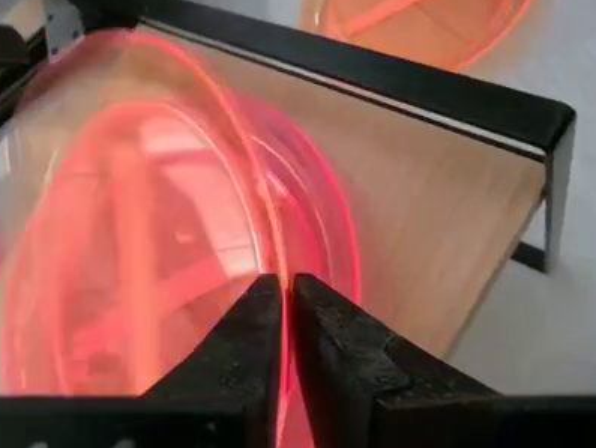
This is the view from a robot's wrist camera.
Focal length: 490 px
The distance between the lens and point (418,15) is 34.0cm.
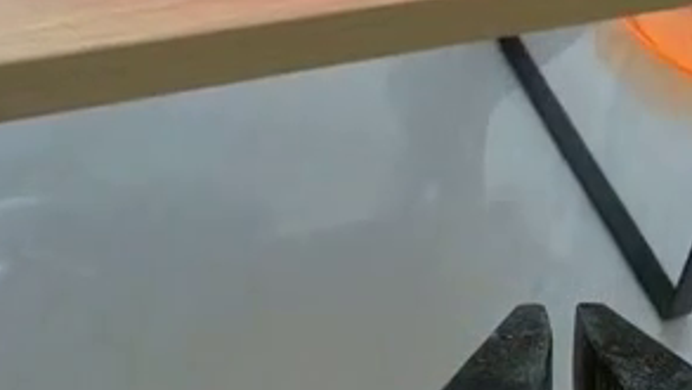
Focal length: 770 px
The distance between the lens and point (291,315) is 27.5cm.
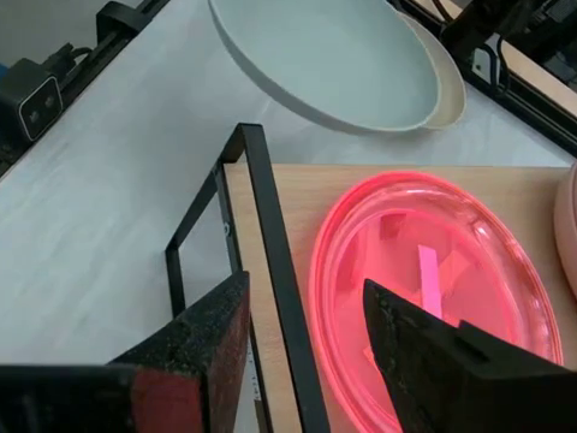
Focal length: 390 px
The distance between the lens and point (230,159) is 19.2cm.
